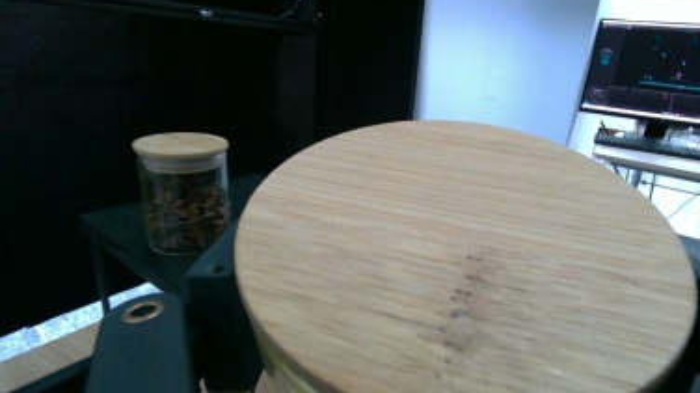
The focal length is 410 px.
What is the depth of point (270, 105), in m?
1.545
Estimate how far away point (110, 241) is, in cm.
33.8
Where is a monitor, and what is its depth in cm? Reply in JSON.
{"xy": [674, 73], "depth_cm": 150.0}
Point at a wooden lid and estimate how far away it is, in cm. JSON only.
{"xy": [468, 285], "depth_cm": 6.3}
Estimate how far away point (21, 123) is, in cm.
98.8
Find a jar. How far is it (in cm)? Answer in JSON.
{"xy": [181, 161], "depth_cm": 29.8}
